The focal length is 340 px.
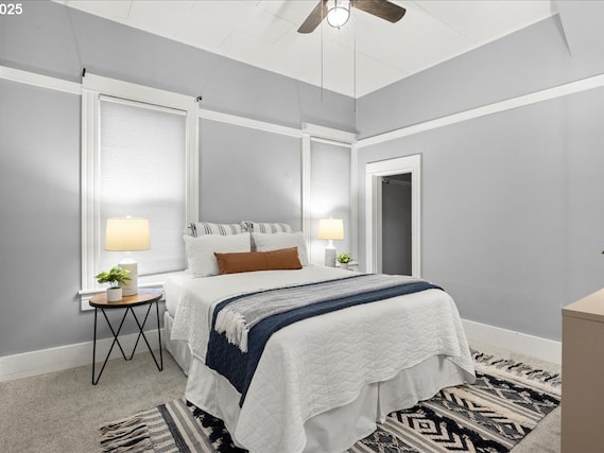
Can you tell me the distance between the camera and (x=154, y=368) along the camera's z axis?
2.83 meters

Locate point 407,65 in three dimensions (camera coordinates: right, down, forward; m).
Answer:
(1.23, -1.89, 3.90)

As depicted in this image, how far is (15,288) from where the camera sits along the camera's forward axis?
2713mm

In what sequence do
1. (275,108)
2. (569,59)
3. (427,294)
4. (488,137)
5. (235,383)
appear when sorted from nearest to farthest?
(235,383) < (427,294) < (569,59) < (488,137) < (275,108)

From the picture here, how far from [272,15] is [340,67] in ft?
3.97

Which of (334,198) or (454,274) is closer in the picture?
(454,274)

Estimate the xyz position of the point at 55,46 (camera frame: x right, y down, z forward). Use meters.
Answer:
(-2.07, -1.52, 2.90)

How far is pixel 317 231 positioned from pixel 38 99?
302 centimetres

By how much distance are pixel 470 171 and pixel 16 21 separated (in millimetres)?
4241

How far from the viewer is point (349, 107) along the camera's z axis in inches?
192

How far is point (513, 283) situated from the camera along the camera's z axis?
3152 mm

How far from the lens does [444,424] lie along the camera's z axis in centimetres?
195

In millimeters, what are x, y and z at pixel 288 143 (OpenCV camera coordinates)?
(-170, -1046, 4254)

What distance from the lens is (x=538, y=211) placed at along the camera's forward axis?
9.81ft

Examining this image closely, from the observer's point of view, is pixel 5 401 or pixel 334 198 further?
pixel 334 198

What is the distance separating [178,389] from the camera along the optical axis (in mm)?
2465

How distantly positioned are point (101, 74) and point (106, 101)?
236mm

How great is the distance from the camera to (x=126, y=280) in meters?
2.72

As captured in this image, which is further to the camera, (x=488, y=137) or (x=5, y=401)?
(x=488, y=137)

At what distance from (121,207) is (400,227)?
4044 millimetres

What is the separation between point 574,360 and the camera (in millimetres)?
1149

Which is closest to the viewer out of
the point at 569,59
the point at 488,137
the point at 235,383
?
the point at 235,383

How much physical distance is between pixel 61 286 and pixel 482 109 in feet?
14.0
